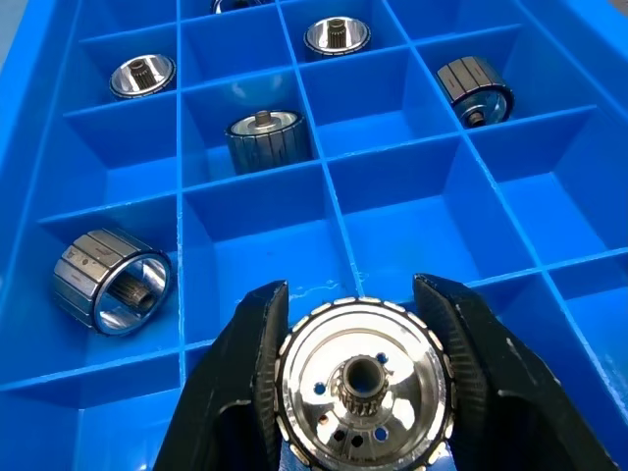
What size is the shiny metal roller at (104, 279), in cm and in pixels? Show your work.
True size ≈ 3.6 cm
Edges: (61, 256), (158, 307)
Size in the image = √((158 - 61)² + (307 - 256)²) = 110 px
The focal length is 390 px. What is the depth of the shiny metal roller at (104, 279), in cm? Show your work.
Distance from the camera = focal length · true size / size in the image = 390 · 3.6 / 110 = 12.8 cm
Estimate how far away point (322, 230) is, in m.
0.161
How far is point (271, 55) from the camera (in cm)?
21.0
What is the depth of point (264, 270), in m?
0.154
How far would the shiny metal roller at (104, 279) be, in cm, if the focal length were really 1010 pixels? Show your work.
Distance from the camera = focal length · true size / size in the image = 1010 · 3.6 / 110 = 33.1 cm
